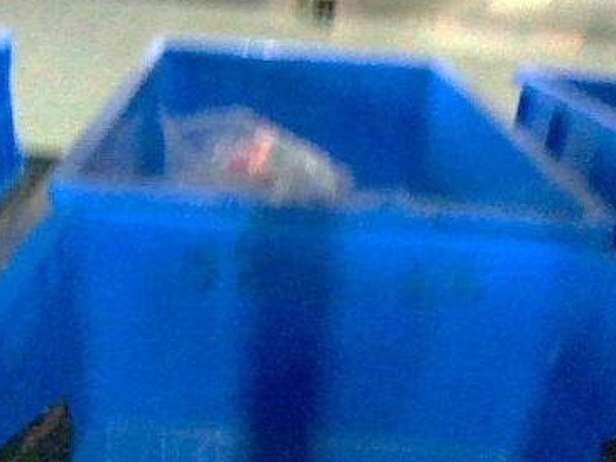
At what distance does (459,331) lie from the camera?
1.377ft

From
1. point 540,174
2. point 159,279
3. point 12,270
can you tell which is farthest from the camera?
point 540,174

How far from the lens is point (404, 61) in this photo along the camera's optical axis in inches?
32.92

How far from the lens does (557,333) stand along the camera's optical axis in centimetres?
42.0

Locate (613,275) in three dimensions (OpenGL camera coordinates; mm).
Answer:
(167, -25, -384)

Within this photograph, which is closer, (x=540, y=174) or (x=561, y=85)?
(x=540, y=174)

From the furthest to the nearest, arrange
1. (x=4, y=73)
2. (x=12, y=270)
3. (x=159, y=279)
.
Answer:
(x=4, y=73) → (x=159, y=279) → (x=12, y=270)

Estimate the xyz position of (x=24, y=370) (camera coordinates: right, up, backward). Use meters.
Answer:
(-0.131, -0.064, -0.298)

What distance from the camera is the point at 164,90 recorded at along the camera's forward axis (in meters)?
0.774

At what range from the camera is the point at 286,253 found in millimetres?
393

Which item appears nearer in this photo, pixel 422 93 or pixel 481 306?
pixel 481 306

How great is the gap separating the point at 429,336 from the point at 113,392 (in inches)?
8.02

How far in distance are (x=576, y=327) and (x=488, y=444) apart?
4.08 inches

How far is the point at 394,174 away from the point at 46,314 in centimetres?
61.7

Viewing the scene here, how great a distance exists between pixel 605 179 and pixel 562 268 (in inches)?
11.12

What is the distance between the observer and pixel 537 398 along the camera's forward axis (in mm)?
437

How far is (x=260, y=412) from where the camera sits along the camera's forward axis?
17.16 inches

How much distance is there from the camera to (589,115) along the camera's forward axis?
0.685 m

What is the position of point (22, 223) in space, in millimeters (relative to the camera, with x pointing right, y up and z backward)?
(-287, 8, -659)

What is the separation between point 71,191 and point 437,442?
0.286 metres

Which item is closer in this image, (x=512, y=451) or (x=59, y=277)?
(x=59, y=277)

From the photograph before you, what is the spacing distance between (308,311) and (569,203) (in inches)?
7.63

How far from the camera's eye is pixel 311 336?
415 mm
